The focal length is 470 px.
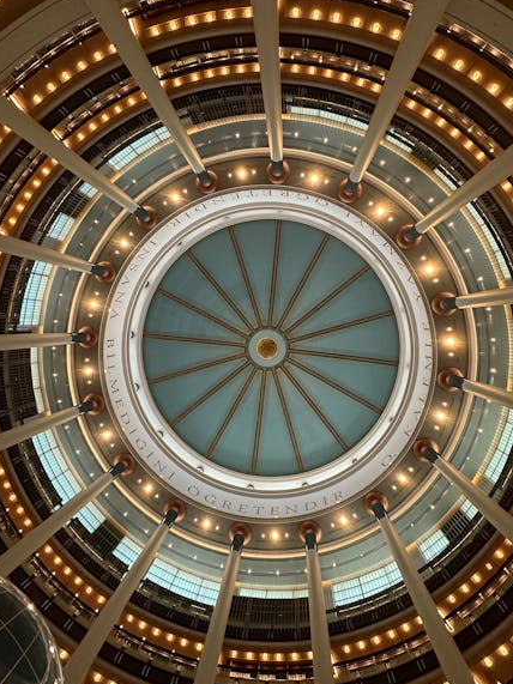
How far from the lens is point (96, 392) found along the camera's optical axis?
25.0 meters

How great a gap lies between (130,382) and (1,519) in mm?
8865

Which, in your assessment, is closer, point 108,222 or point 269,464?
point 108,222

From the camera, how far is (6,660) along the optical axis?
6.19m

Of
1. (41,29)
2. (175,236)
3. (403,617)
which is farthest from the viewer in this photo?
(175,236)

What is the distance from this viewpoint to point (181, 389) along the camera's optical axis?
28.9 m

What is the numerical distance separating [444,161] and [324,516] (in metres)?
18.0

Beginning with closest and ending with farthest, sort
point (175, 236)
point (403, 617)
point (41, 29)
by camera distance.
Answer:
point (41, 29) → point (403, 617) → point (175, 236)

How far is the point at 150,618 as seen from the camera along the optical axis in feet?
74.7

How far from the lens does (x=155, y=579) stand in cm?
2460

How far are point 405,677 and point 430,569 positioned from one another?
4675 millimetres

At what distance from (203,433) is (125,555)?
7828 mm

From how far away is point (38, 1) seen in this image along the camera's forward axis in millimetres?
13180

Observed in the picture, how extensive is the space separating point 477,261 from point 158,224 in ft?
49.3

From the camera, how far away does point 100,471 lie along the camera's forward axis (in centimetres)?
2544

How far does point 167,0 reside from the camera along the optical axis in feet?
46.9

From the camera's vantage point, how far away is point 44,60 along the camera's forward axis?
583 inches

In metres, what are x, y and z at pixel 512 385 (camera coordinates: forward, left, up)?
(20.45, -11.12, -1.87)

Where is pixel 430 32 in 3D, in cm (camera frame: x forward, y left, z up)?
(1142, -428, 760)

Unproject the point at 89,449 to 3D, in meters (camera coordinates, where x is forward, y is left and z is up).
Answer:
(25.14, 8.91, -5.74)

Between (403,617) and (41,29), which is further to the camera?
(403,617)

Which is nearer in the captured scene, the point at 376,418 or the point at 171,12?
the point at 171,12

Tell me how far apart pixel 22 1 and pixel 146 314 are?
53.5 feet
